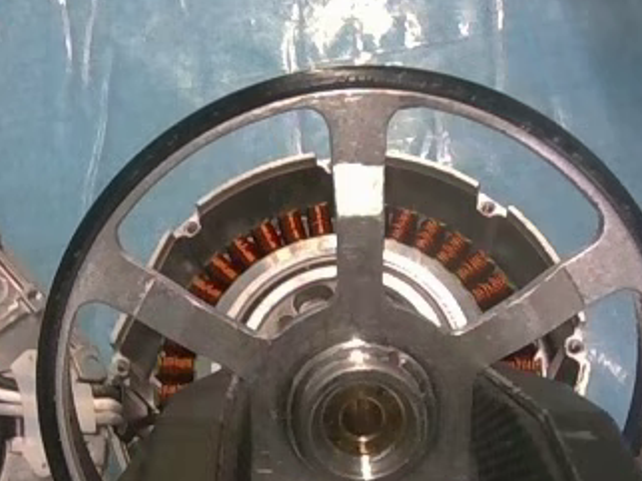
With the surface at (x=224, y=340) set to zero depth, the surface at (x=66, y=168) sits at thirteen centimetres.
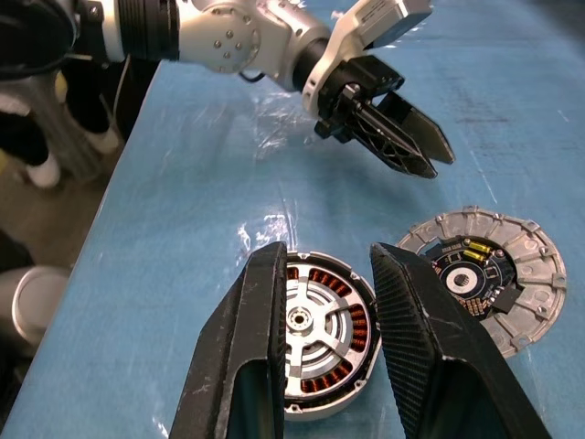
With the surface at (x=329, y=369) set to zero depth, the surface at (x=521, y=183) sits at thirteen centimetres.
